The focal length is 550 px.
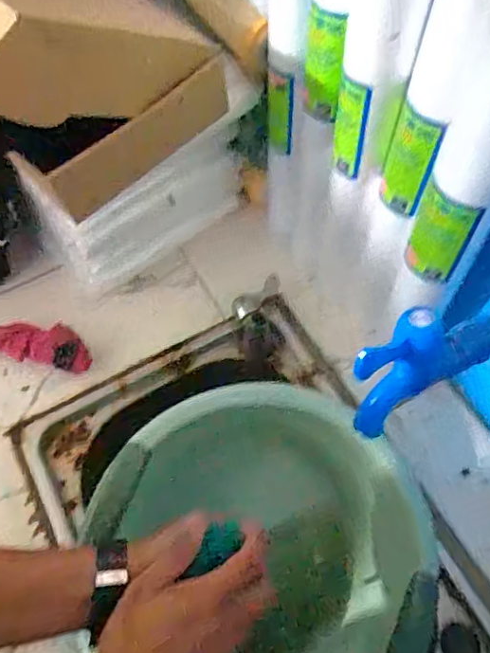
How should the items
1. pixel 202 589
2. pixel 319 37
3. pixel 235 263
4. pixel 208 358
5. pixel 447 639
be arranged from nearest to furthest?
pixel 202 589 < pixel 319 37 < pixel 447 639 < pixel 208 358 < pixel 235 263

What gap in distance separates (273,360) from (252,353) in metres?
0.029

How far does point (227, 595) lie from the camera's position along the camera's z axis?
0.406m

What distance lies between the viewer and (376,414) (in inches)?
13.78

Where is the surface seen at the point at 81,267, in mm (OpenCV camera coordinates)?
(-197, -72, 670)

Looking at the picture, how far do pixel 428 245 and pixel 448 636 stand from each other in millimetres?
404

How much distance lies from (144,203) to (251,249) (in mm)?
181

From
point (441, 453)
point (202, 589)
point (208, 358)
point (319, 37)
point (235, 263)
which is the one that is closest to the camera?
point (202, 589)

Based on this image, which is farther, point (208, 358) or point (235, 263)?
point (235, 263)

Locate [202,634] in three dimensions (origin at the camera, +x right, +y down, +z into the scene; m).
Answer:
(-0.029, 0.216, 0.392)

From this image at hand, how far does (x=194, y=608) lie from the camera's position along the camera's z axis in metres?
0.398

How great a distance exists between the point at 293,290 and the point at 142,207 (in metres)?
0.239

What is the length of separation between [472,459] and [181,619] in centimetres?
38.8

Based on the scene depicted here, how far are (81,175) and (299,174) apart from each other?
0.295 metres

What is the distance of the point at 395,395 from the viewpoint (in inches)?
13.57

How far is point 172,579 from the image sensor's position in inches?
16.16

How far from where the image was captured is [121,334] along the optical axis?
2.335 feet

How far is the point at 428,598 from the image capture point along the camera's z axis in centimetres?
58.7

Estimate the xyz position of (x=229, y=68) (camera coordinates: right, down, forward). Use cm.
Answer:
(-1.5, -27.1, 56.6)

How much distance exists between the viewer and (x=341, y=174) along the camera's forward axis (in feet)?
1.749

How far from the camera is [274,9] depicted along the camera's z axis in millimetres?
638

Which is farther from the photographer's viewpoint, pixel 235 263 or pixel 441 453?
pixel 235 263

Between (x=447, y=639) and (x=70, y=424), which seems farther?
(x=70, y=424)
